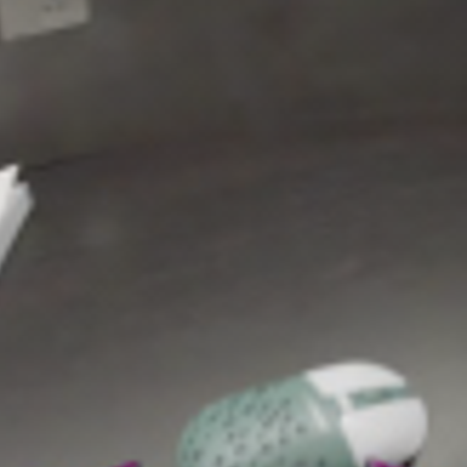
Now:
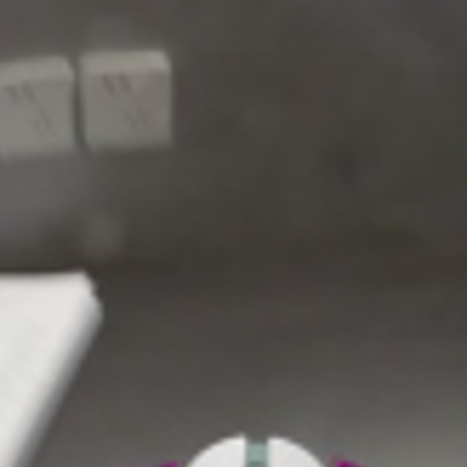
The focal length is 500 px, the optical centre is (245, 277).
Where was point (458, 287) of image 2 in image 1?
[413, 139]
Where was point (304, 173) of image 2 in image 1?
[234, 37]
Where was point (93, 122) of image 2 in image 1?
[7, 13]
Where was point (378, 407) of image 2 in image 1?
[347, 248]
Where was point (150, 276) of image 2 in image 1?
[84, 164]
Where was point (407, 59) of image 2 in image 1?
out of view
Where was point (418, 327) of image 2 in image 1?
[377, 174]
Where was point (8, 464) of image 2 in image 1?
out of view
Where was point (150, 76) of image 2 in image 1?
out of view
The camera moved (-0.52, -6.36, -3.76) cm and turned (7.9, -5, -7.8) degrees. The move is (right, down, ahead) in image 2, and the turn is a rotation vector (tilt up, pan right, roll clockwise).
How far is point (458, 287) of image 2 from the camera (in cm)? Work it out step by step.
Match in image 1: (413, 139)
Lens distortion: too large to triangulate
Depth ≈ 55.0 cm
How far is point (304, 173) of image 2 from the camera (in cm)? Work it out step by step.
Match in image 1: (234, 37)
Lens distortion: too large to triangulate
Depth ≈ 54.4 cm
